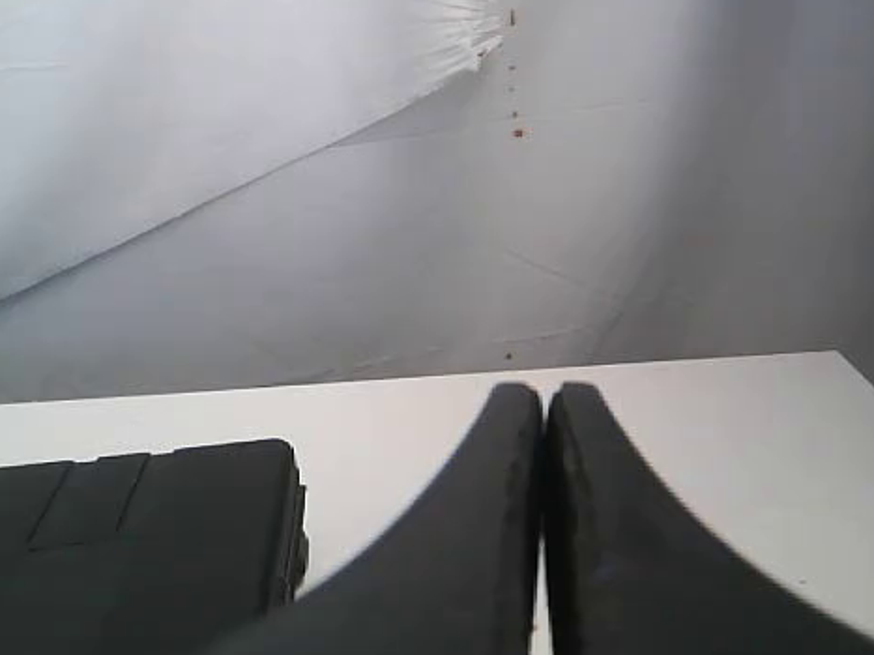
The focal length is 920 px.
left or right to line up w/ the case at (103, 575)?
left
Is the gripper going to be short of the case at (103, 575) even after moving 0.3 m in the direction it points?
No.
Homework: given the wrist camera view, must the robot's hand move up or down to point directly at the case at (103, 575)?
down
